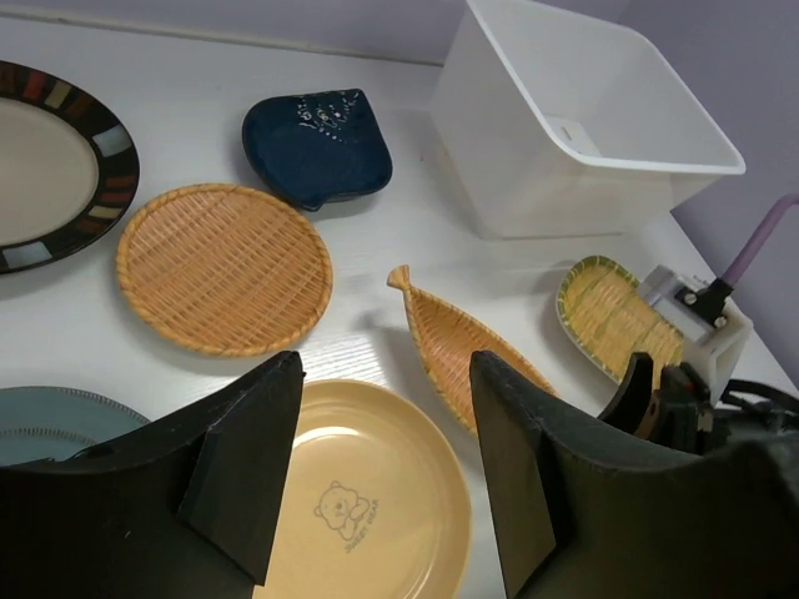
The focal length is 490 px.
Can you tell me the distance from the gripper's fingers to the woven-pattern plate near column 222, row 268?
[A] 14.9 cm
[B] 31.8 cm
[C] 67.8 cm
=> B
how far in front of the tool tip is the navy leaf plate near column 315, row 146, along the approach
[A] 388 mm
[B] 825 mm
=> A
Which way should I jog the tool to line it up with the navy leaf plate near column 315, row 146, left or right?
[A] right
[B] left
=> B
